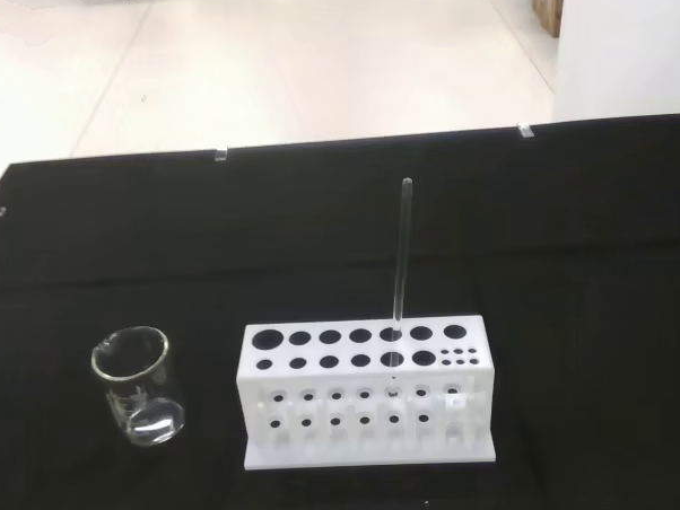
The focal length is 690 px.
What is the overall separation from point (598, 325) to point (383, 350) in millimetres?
279

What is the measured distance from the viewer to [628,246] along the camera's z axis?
869 mm

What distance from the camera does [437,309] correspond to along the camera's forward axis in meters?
0.80

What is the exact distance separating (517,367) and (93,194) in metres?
0.69

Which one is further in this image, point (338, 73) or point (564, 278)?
point (338, 73)

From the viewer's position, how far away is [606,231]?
898 mm

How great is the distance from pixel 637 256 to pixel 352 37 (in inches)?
110.51

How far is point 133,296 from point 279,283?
0.18 metres

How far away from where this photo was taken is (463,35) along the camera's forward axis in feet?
11.00

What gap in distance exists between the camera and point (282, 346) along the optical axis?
0.64m

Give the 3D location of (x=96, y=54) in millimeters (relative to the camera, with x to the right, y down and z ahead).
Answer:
(-1191, -984, 3436)

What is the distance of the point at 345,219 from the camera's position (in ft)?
3.15

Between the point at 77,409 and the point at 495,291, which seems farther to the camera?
the point at 495,291

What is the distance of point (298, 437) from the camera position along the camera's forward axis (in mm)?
634

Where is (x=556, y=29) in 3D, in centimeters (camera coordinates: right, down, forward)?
(101.6, -106.1, 325.6)

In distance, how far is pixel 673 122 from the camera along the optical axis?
3.688 feet

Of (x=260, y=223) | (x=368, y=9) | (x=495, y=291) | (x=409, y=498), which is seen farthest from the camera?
(x=368, y=9)

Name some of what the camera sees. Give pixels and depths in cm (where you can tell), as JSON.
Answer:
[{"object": "thin clear glass rod", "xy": [401, 260]}, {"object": "white test tube rack", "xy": [368, 390], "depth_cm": 62.1}, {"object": "empty clear glass beaker", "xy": [138, 384]}]
